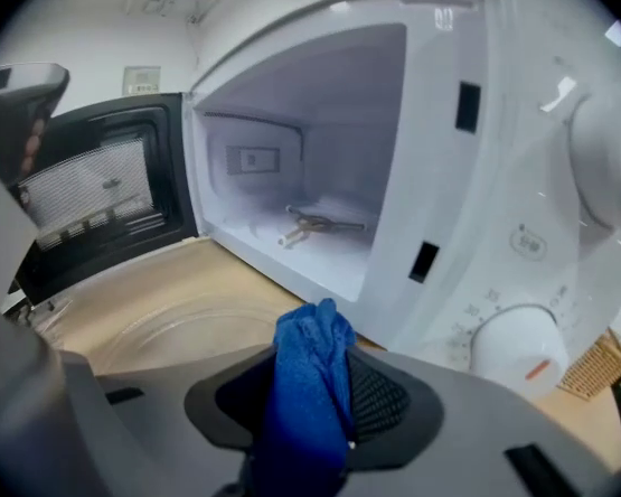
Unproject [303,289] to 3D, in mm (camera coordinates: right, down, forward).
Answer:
(-6, 39, 159)

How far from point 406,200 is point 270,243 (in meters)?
0.17

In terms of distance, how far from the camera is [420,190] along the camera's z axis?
0.07m

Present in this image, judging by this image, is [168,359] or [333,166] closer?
[168,359]

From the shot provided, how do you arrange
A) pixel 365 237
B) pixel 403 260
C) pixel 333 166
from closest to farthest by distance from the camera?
pixel 403 260 < pixel 365 237 < pixel 333 166

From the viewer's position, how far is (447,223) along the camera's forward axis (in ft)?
0.22

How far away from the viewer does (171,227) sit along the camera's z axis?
0.23m

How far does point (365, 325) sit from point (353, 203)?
303 mm

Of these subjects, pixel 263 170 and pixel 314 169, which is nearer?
pixel 263 170

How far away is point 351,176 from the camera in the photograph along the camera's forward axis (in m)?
0.36

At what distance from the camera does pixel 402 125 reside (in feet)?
0.22

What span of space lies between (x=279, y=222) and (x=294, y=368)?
0.24 metres

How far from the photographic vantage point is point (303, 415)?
0.06 meters

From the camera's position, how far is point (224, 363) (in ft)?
0.22

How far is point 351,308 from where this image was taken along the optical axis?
12.7 centimetres

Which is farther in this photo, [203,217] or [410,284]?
[203,217]

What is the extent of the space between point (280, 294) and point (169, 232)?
21.9 centimetres

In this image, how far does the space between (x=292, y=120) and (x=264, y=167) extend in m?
0.12

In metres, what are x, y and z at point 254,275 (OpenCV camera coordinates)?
(-0.074, 0.036, 0.215)

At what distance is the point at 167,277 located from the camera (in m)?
0.19

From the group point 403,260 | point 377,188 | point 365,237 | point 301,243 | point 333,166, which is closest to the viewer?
point 403,260

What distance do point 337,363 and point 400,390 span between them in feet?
0.15

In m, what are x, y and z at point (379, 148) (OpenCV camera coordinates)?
(0.134, -0.198, 0.295)
